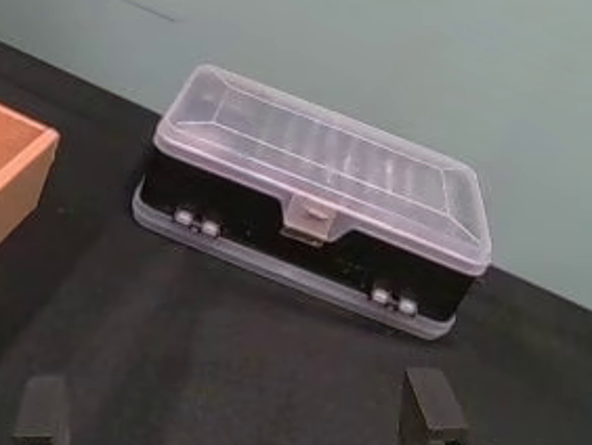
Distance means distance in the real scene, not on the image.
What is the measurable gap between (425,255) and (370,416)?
0.075 metres

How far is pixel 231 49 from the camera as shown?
0.723m

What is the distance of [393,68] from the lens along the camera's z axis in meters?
0.702

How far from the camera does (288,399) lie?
1.072 ft

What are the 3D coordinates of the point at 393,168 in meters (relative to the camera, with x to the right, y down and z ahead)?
(0.046, -0.026, 0.407)

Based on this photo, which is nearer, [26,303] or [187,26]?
[26,303]

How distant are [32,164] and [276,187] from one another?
0.341 feet

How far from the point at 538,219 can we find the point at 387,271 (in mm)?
400

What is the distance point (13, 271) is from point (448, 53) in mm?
464

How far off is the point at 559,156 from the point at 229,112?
0.403 meters

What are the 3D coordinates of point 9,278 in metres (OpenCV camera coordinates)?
(-0.111, 0.022, 0.315)

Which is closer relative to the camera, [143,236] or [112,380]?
[112,380]

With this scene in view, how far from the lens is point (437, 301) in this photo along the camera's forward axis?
38.4 centimetres

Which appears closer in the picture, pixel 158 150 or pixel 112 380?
pixel 112 380

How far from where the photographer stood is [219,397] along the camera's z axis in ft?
1.025

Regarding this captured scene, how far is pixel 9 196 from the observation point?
0.307 metres

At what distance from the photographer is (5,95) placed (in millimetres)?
418

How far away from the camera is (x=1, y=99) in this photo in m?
0.412

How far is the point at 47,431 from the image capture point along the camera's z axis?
14.5 cm

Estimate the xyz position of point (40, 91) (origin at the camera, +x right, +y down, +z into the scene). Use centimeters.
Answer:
(-13.9, -7.1, 43.5)

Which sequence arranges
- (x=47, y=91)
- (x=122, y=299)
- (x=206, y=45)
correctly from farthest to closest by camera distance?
1. (x=206, y=45)
2. (x=47, y=91)
3. (x=122, y=299)

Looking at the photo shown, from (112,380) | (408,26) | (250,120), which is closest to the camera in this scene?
(112,380)

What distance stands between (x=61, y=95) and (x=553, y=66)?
16.06 inches
